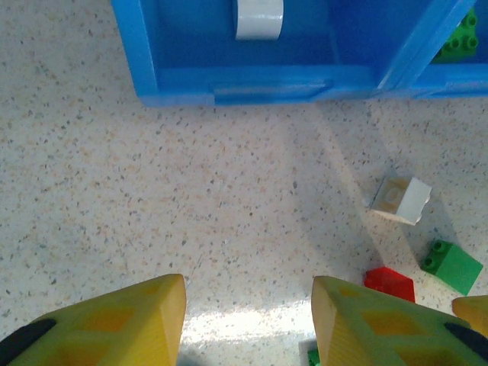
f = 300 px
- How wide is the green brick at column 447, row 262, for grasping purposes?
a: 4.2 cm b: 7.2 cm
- a: 4.2 cm
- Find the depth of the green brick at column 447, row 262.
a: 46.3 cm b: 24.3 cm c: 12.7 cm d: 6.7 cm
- b: 24.3 cm
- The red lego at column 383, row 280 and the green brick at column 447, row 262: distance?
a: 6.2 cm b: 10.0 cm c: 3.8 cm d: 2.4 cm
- a: 6.2 cm
